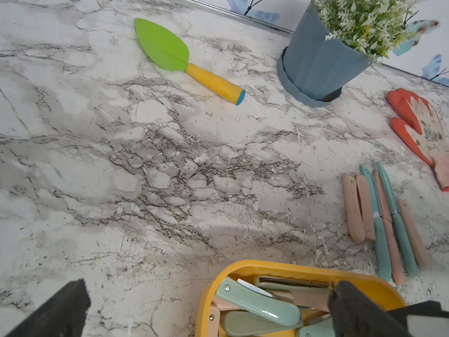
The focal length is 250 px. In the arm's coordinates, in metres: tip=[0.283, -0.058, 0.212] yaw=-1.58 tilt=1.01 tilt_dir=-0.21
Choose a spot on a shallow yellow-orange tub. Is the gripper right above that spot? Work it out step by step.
Shallow yellow-orange tub: pixel (295, 272)
Where the gripper would land: (147, 296)
Gap right in the picture ≈ 0.142 m
Gap up in the picture ≈ 0.019 m
Picture right, in the arm's axes = (cos(yaw), sin(yaw)) = (cos(-1.58), sin(-1.58)) = (-0.009, -1.000)
Picture up, in the arm's axes = (-sin(yaw), cos(yaw)) = (1.000, -0.009)
Move = gap right * picture right + gap up * picture up = 0.142 * (-0.009, -1.000) + 0.019 * (1.000, -0.009) = (0.018, -0.142) m
Target = tip + move = (0.283, -0.058) + (0.018, -0.142) = (0.301, -0.200) m
Distance to move = sqrt(0.018^2 + (-0.142)^2) = 0.143 m
Lined up (within 0.02 m)? 0.143 >= 0.02, so no
